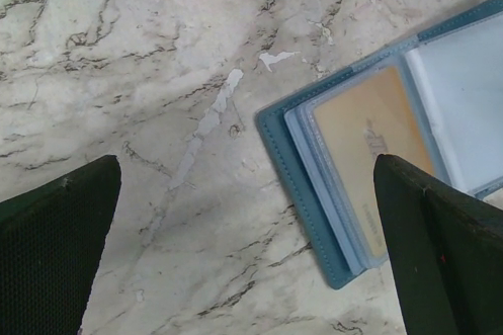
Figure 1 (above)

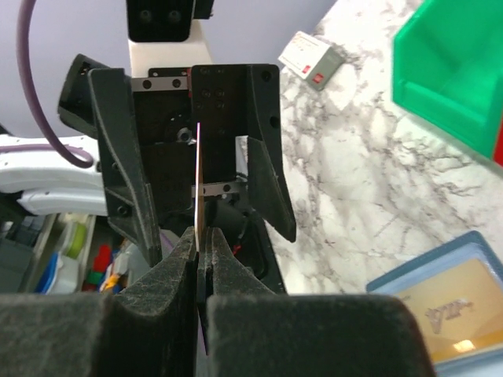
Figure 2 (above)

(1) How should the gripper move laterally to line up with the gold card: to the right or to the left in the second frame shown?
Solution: right
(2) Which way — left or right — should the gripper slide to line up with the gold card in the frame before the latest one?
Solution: right
